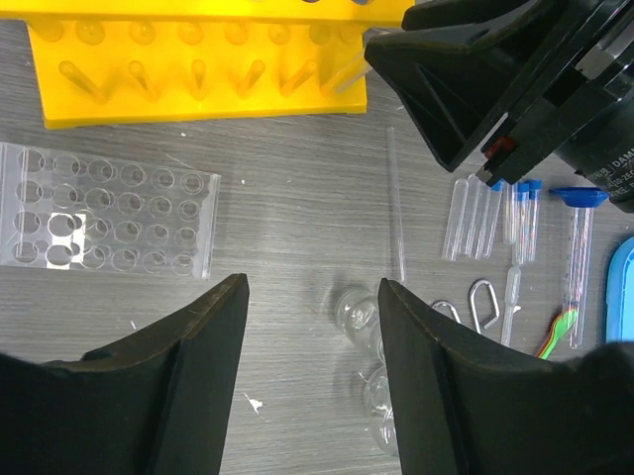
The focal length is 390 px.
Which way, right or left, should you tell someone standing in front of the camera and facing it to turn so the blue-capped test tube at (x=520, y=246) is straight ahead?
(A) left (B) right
A
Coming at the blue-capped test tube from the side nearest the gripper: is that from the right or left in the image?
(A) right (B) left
B
